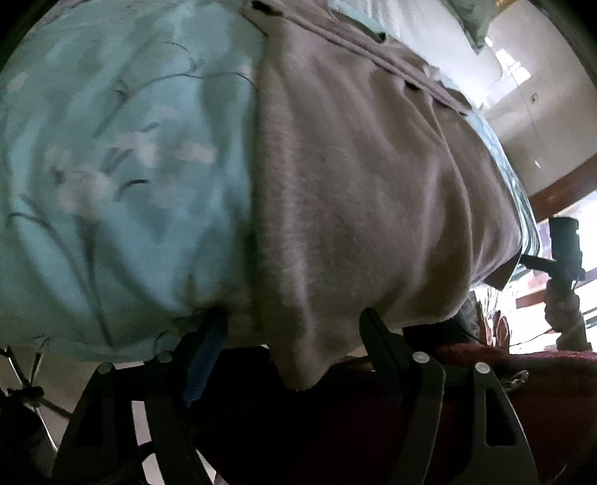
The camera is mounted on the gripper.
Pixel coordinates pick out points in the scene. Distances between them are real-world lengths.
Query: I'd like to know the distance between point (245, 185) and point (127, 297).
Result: 7 cm
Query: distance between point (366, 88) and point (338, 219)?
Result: 15 cm
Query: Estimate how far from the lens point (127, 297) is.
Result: 7 cm
